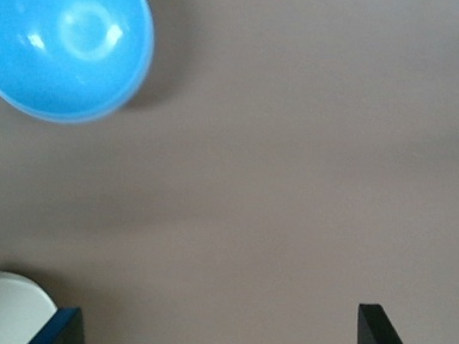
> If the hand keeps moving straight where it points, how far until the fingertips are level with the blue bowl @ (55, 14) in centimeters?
22.3 cm
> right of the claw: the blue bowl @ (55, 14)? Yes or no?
No
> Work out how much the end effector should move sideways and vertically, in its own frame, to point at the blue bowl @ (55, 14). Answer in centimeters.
Left 15.0 cm, up 14.5 cm
